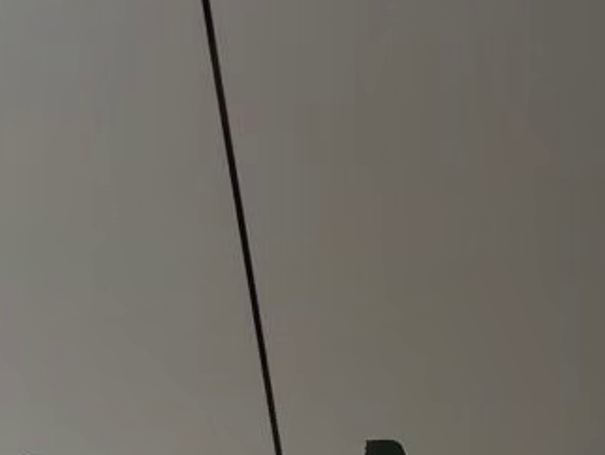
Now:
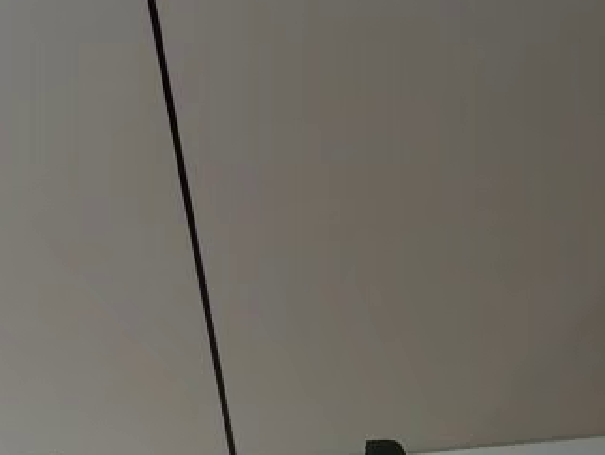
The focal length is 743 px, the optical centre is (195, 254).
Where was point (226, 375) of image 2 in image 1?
[284, 444]
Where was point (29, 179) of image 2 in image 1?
[90, 243]
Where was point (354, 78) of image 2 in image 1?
[421, 147]
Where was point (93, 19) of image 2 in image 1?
[159, 88]
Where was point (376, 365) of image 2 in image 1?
[441, 438]
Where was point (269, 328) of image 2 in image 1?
[330, 397]
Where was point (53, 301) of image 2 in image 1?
[110, 366]
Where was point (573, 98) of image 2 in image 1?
out of view
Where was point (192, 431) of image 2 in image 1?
out of view
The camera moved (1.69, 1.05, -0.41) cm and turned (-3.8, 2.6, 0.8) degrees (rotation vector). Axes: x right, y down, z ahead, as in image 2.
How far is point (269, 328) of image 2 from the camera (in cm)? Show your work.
In image 1: (330, 397)
Lens distortion: small
Corrected for the turn = (330, 397) rotated by (3.8, -2.6, -0.8) degrees = (296, 344)
Disparity in x = 296 - 269 = 27 px
Pixels from centre = 296 - 195 = 101 px
Depth = (focal length · move right - pixels from centre · move ahead) / disparity = (743 · 1.69 - 101 · (-0.41)) / 27 = (1255.67 - (-41.41)) / 27 = 1297.08 / 27 = 48.0 cm
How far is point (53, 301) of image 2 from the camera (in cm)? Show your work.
In image 1: (110, 366)
Lens distortion: small
Corrected for the turn = (110, 366) rotated by (3.8, -2.6, -0.8) degrees = (78, 318)
Disparity in x = 78 - 53 = 25 px
Pixels from centre = 78 - 195 = -117 px
Depth = (focal length · move right - pixels from centre · move ahead) / disparity = (743 · 1.69 - (-117) · (-0.41)) / 25 = (1255.67 - 47.97) / 25 = 1207.7 / 25 = 48.3 cm
